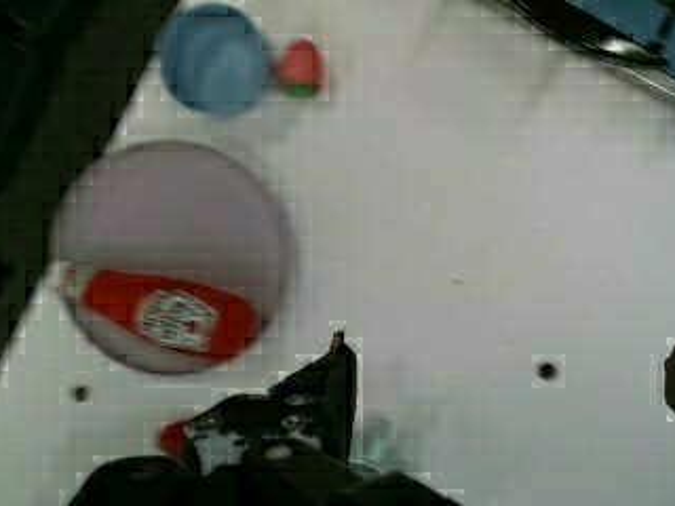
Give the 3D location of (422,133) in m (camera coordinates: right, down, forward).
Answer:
(0.086, -0.120, 0.651)

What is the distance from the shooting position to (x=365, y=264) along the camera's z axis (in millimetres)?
643

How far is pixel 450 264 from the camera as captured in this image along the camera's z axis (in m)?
0.640

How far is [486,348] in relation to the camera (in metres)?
0.639

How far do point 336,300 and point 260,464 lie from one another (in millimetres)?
541

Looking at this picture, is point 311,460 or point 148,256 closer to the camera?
point 311,460

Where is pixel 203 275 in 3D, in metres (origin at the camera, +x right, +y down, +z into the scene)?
(-0.127, 0.021, 0.631)

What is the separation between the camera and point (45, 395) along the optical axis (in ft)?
2.082

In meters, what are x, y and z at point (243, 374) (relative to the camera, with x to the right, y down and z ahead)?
(-0.090, 0.117, 0.638)

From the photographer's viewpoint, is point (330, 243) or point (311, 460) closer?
point (311, 460)

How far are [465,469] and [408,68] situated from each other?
40.0 centimetres

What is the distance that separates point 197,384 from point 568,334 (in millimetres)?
367

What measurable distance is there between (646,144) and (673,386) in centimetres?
54.8

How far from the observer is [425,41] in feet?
2.120

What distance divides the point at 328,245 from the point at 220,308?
12.0cm

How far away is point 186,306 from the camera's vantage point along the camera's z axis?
0.594 metres

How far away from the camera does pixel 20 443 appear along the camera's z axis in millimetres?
636

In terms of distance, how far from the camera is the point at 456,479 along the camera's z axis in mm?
628

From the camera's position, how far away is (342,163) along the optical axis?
648mm

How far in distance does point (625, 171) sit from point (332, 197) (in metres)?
0.295
